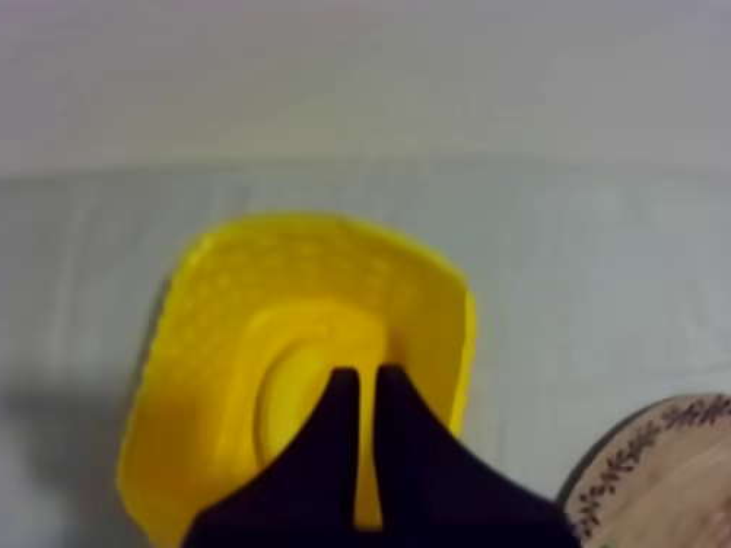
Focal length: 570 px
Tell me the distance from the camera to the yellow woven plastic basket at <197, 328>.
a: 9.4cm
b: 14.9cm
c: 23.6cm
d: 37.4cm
d: 37.4cm

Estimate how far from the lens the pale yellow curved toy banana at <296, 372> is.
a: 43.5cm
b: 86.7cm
a: 43.5cm

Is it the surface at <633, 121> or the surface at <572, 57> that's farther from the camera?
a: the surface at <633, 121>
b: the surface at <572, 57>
a: the surface at <633, 121>

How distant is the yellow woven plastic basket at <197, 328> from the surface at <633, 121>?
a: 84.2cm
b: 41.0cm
b: 41.0cm

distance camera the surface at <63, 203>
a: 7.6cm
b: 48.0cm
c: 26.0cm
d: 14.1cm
b: 48.0cm

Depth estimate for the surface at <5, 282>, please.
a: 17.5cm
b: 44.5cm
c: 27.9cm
b: 44.5cm

